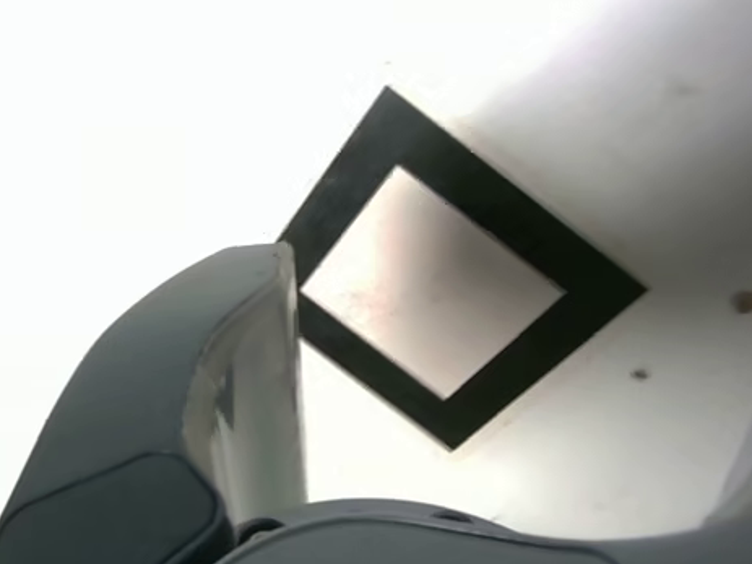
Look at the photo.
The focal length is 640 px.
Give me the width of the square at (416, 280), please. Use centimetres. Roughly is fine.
The square at (416, 280): about 7 centimetres.

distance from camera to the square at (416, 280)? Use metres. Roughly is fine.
I'd say 0.23 metres.

